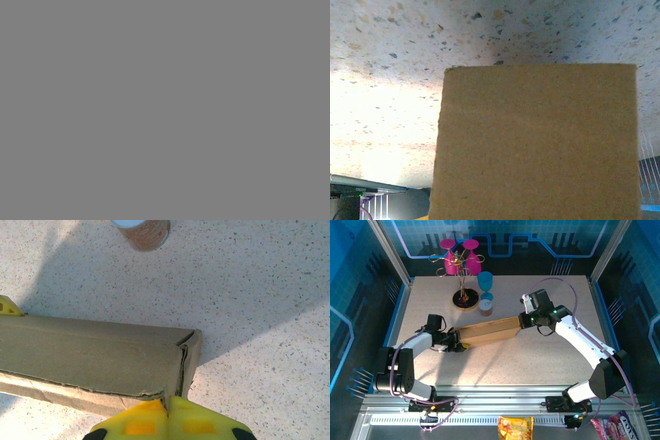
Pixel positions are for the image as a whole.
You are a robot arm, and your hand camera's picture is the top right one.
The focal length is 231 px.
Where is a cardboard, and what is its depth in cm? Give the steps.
Pixel: (535, 171)
Edge pixels: (434, 170), (638, 170)
Size in the image = 638 - 434 = 204 px
Actual size ~ 4.8 cm
Distance from the camera = focal length * actual size / size in the image = 231 * 4.8 / 204 = 5.4 cm
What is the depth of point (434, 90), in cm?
11.3
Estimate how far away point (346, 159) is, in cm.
22.9
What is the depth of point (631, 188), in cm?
5.2
